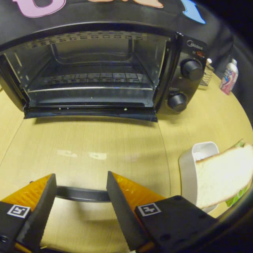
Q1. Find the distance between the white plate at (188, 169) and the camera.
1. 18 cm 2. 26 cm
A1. 1

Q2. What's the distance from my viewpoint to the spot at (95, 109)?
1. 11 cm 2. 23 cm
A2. 2

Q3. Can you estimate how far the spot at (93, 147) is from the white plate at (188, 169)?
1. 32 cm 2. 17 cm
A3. 2

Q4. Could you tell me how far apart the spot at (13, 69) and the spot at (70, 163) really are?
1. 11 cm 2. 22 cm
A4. 2

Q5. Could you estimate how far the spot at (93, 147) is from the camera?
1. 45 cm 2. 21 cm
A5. 2

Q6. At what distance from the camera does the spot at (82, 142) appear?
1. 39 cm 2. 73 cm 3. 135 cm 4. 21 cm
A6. 4

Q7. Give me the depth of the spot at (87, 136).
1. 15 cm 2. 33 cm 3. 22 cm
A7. 3

